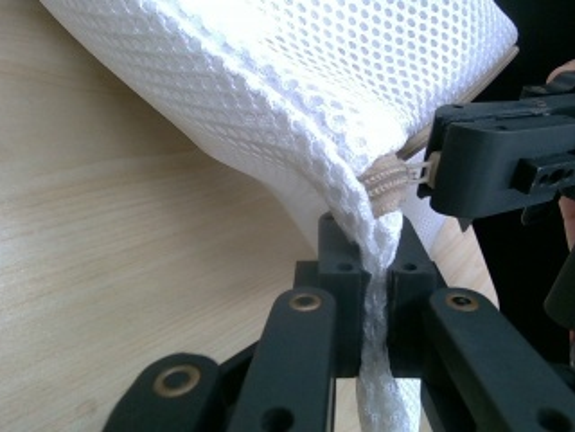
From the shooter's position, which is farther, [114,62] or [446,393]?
[114,62]

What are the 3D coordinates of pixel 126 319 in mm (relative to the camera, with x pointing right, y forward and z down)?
(-57, 146, 37)

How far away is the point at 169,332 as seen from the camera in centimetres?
15.5

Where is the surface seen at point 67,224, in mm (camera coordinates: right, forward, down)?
(-74, 140, 3)

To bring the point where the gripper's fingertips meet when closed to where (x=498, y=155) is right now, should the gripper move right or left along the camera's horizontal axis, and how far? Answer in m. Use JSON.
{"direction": "right", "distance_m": 0.029}

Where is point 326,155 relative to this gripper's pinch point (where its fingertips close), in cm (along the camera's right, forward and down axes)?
(-1.1, -2.2, -2.2)

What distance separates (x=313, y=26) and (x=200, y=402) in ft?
0.374

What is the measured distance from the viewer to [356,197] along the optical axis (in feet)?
0.285

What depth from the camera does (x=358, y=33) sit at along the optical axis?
126 millimetres

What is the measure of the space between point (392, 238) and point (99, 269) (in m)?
0.107

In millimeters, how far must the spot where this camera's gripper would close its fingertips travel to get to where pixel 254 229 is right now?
92

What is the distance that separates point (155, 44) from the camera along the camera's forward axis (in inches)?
4.78

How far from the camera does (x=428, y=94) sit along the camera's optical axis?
0.128m

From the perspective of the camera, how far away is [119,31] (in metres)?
0.124

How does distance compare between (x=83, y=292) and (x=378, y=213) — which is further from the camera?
(x=83, y=292)

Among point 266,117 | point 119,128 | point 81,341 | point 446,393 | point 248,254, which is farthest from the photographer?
point 248,254

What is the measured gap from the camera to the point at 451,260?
356mm

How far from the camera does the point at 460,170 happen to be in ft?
0.295

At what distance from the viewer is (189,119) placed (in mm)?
132

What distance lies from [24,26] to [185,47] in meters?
0.086

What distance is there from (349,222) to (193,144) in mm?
116

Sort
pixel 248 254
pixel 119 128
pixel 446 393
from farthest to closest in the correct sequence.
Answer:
pixel 248 254
pixel 119 128
pixel 446 393

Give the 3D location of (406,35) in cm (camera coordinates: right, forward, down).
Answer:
(4.0, 12.6, -6.0)

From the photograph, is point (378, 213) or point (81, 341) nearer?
point (378, 213)

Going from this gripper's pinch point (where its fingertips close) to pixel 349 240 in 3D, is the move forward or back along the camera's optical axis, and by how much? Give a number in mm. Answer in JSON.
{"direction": "back", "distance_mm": 22}

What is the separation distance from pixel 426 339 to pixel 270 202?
0.144 metres

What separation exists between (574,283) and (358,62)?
13.9cm
